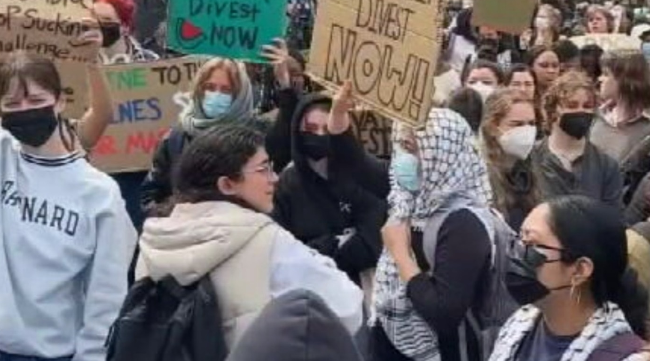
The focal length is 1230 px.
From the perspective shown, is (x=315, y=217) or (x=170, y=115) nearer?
(x=315, y=217)

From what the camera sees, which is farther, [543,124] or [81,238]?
[543,124]

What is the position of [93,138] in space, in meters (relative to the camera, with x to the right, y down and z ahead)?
(-1.03, -0.19, 5.66)

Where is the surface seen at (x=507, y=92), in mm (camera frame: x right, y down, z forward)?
(895, -433, 5977)

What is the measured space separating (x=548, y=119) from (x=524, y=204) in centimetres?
97

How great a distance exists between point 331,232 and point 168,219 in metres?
1.55

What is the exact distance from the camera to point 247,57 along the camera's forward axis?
8.00 m

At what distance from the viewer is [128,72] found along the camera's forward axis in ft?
23.5

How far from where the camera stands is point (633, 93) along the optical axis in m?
7.15

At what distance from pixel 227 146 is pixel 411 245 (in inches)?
40.6

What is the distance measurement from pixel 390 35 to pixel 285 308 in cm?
361

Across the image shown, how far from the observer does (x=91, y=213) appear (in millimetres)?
4190

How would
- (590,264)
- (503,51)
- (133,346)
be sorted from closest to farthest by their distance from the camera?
(590,264) < (133,346) < (503,51)

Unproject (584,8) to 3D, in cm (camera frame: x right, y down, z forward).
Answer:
(486, -323, 2266)

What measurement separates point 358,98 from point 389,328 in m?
1.30

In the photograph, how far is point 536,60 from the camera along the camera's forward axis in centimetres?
938

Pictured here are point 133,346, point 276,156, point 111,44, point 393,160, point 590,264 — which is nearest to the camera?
point 590,264

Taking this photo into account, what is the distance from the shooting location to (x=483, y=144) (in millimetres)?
5811

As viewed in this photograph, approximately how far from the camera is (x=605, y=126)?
23.7 ft

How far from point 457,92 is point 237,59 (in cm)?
163

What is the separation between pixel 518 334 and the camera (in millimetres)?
3287

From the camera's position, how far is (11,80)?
4215 mm

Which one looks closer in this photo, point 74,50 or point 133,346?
point 133,346
